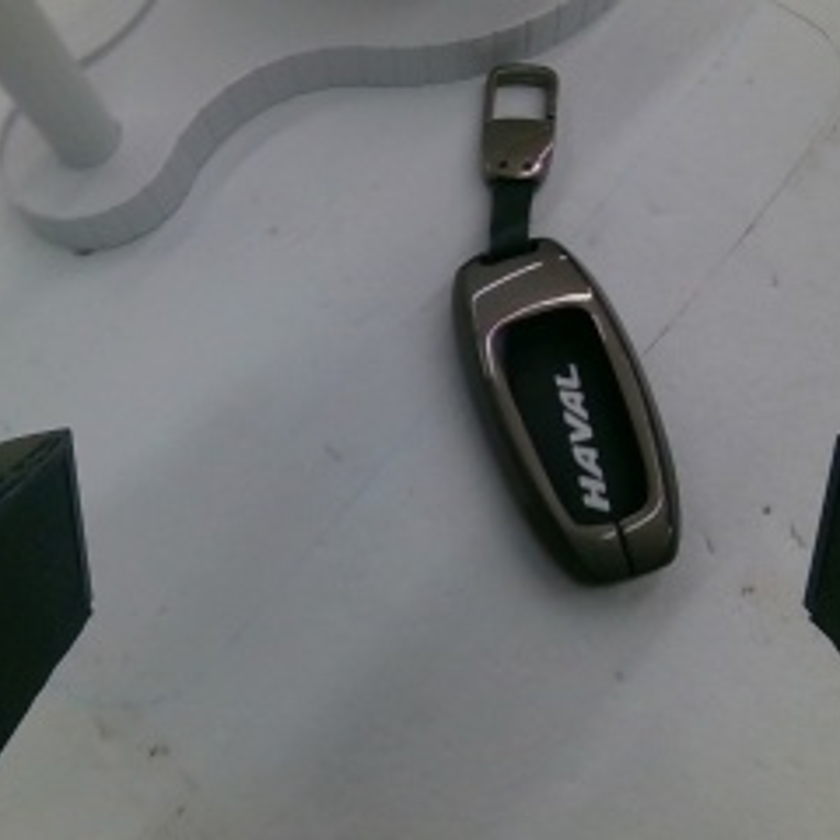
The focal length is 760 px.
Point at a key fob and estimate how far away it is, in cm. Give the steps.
Location: (558, 383)
Edge pixels: (509, 260), (635, 575)
Span in pixels = sqrt((635 - 509)**2 + (575 - 260)**2) = 339 px
Real span ~ 8.2 cm
Distance from the camera = focal length * real span / span in pixels = 760 * 8.2 / 339 = 18.4 cm
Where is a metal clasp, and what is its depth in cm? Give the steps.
Location: (516, 134)
Edge pixels: (484, 122), (554, 122)
Span in pixels = 554 - 484 = 70 px
Real span ~ 2.0 cm
Distance from the camera = focal length * real span / span in pixels = 760 * 2.0 / 70 = 21.7 cm
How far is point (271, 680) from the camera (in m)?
0.183
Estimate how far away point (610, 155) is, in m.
0.220
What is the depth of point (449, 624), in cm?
18.3
